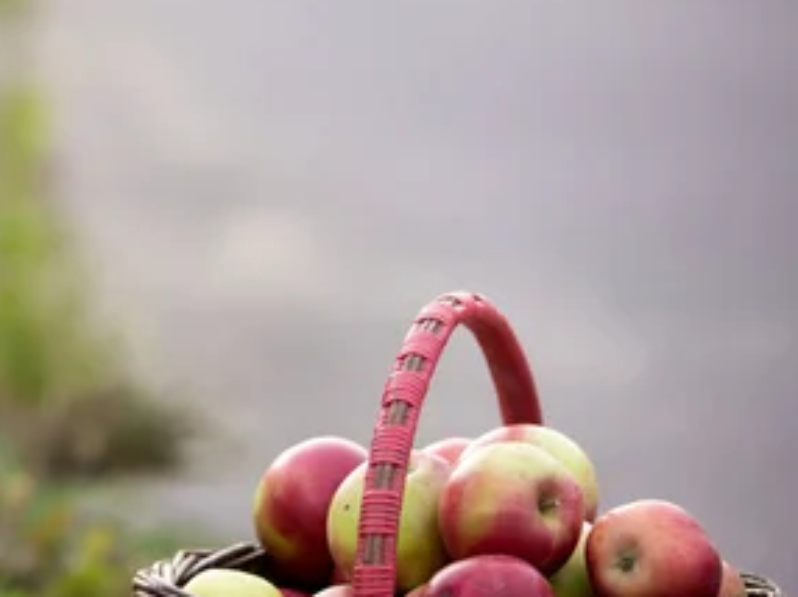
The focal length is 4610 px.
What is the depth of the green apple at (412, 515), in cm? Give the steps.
Edges: (414, 449), (414, 587)
True size: about 16.4 cm
Size in pixels = 587 - 449 = 138 px
Depth = focal length * true size / size in pixels = 4610 * 16.4 / 138 = 547.9 cm
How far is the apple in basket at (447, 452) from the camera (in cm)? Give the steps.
Edges: (423, 449), (466, 449)
True size: about 5.5 cm
Size in pixels = 466 - 423 = 43 px
Depth = focal length * true size / size in pixels = 4610 * 5.5 / 43 = 589.7 cm
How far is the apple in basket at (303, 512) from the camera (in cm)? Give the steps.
Edges: (331, 436), (290, 583)
True size: about 19.2 cm
Size in pixels = sqrt((331 - 290)^2 + (583 - 436)^2) = 153 px
Depth = focal length * true size / size in pixels = 4610 * 19.2 / 153 = 578.5 cm
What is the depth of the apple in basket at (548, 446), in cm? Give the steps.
Edges: (464, 450), (598, 510)
True size: about 18.0 cm
Size in pixels = sqrt((598 - 464)^2 + (510 - 450)^2) = 147 px
Depth = focal length * true size / size in pixels = 4610 * 18.0 / 147 = 564.5 cm
